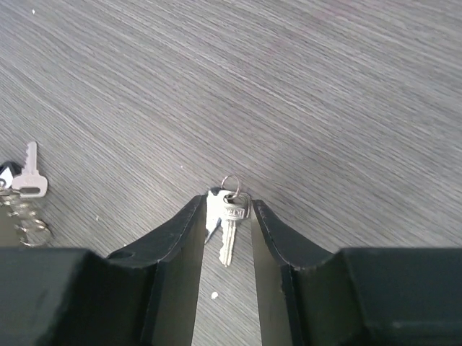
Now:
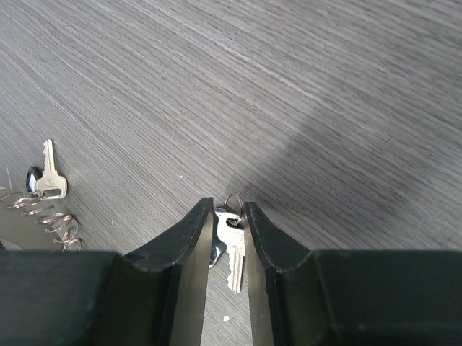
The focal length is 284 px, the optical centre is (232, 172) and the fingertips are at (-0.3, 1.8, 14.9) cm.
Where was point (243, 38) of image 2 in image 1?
[243, 65]
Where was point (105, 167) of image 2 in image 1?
[98, 164]
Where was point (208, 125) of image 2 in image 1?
[210, 124]
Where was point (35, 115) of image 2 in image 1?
[19, 119]
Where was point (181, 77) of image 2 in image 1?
[190, 89]
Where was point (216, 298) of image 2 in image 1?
[205, 276]
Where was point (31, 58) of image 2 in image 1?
[31, 68]
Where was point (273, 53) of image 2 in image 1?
[265, 76]
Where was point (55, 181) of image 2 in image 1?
[35, 180]
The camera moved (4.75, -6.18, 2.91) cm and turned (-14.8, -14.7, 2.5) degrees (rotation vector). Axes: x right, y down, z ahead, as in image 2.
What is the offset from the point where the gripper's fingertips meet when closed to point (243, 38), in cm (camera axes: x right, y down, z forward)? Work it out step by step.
Match in image 1: (243, 65)
Lens distortion: small
Corrected for the turn = (243, 65) rotated by (14.8, 14.7, -2.5) degrees = (319, -41)
Disparity in y = -41 − 38 = -79 px
Pixels from centre = -41 − 172 = -213 px
Depth = (focal length × move down − pixels from centre × move ahead) ÷ disparity = (284 × (-6.18) − (-213) × 2.91) ÷ (-79) = (-1755.12 − (-619.83)) ÷ (-79) = -1135.29 ÷ (-79) = 14.4 cm
Right of the camera = (x − centre x) × depth ÷ focal length = (243 − 232) × 14.4 ÷ 284 = 0.6 cm
Down from the camera = (y − centre y) × depth ÷ focal length = (38 − 172) × 14.4 ÷ 284 = -6.8 cm
Offset = (right, down, depth) − fingertips = (0.6, -6.8, 14.4) − (-0.3, 1.8, 14.9) = (0.9, -8.6, -0.5) cm
Between the fingers? no
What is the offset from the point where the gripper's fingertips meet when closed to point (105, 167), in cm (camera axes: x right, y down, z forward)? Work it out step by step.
Match in image 1: (98, 164)
Lens distortion: small
Corrected for the turn = (98, 164) rotated by (14.8, 14.7, -2.5) degrees = (174, 96)
Disparity in y = 96 − 167 = -71 px
Pixels from centre = 96 − 172 = -76 px
Depth = (focal length × move down − pixels from centre × move ahead) ÷ disparity = (284 × (-6.18) − (-76) × 2.91) ÷ (-71) = (-1755.12 − (-221.16)) ÷ (-71) = -1533.96 ÷ (-71) = 21.6 cm
Right of the camera = (x − centre x) × depth ÷ focal length = (105 − 232) × 21.6 ÷ 284 = -9.7 cm
Down from the camera = (y − centre y) × depth ÷ focal length = (167 − 172) × 21.6 ÷ 284 = -0.4 cm
Offset = (right, down, depth) − fingertips = (-9.7, -0.4, 21.6) − (-0.3, 1.8, 14.9) = (-9.4, -2.2, 6.7) cm
Between the fingers? no
